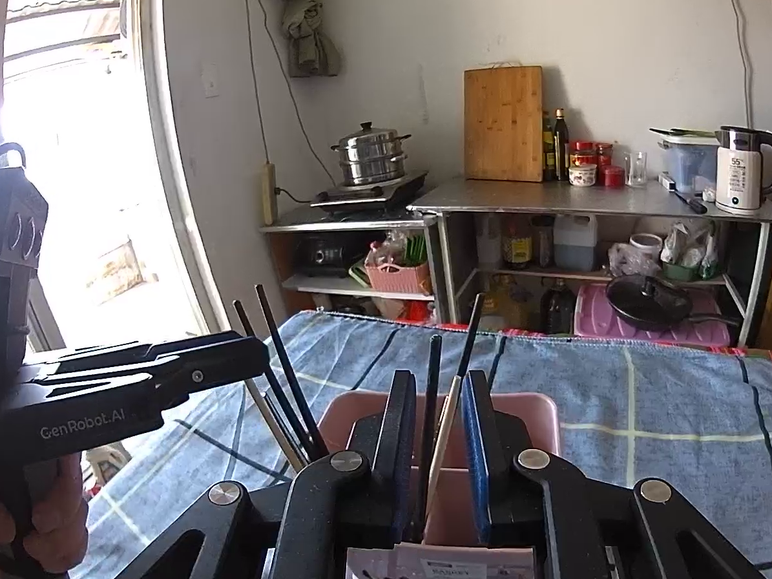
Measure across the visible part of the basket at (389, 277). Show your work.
Physical span ~ 21.6 cm
Edges: (368, 277), (430, 279)
Apparent span = sqrt((430 - 368)**2 + (279 - 277)**2) = 62 px
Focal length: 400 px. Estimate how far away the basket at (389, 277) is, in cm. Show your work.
Distance = focal length * physical span / apparent span = 400 * 21.6 / 62 = 139.4 cm
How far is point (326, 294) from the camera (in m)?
1.65
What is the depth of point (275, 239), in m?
1.48
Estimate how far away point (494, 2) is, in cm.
121.5
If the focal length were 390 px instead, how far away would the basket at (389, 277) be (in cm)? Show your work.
Distance = focal length * physical span / apparent span = 390 * 21.6 / 62 = 135.9 cm
